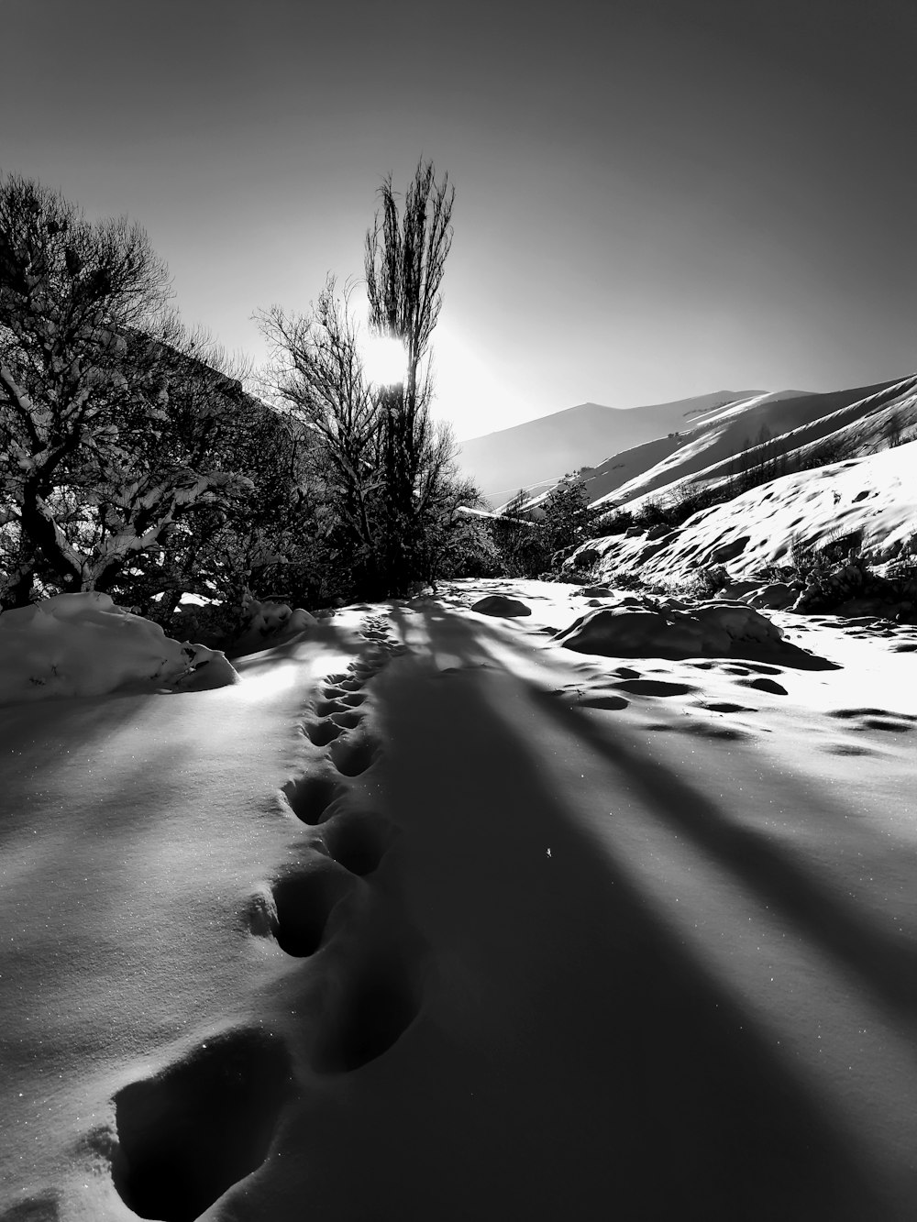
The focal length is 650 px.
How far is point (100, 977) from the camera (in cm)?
221.4
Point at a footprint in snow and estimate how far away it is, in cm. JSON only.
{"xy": [303, 906], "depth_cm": 254.5}
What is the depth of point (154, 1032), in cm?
207.9
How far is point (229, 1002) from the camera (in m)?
2.158
